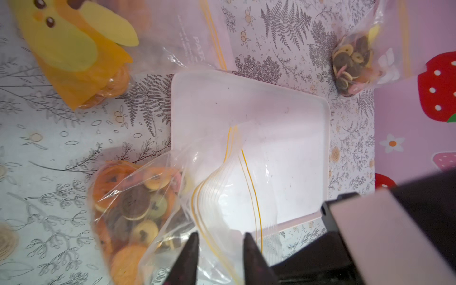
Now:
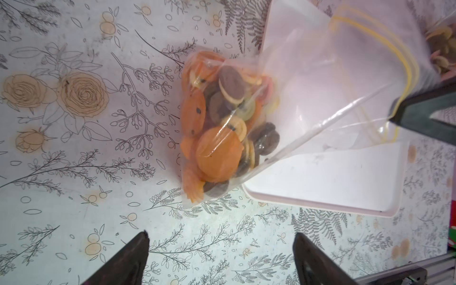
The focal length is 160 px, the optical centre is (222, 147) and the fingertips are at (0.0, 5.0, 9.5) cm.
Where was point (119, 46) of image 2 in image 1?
[15, 183]
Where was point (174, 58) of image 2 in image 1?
[81, 169]
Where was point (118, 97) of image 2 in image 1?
[28, 230]
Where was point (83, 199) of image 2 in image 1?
out of view
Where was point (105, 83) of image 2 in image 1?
[10, 223]
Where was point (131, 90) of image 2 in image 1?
[41, 217]
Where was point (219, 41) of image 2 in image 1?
[126, 135]
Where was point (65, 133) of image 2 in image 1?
out of view
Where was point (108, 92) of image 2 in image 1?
[15, 229]
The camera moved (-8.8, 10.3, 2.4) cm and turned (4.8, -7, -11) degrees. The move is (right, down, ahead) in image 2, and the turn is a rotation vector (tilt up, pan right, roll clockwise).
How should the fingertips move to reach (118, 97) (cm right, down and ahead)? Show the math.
Same point in image 1: (28, 230)
Lens distortion: small, but non-square pixels can throw off triangulation
Estimated depth ≈ 15.8 cm
Right of the camera ≈ -10.3 cm
Down from the camera ≈ -4.7 cm
Offset = (right, down, depth) − fingertips = (-10.3, -4.7, 15.8) − (0.0, 5.0, 9.5) = (-10.3, -9.7, 6.3) cm
Between the fingers? no
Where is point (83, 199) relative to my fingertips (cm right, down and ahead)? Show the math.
Same point in image 1: out of view, so can't triangulate
Estimated depth ≈ 15.0 cm
Right of the camera ≈ -13.1 cm
Down from the camera ≈ 4.5 cm
Offset = (right, down, depth) − fingertips = (-13.1, 4.5, 15.0) − (0.0, 5.0, 9.5) = (-13.1, -0.5, 5.5) cm
Between the fingers? no
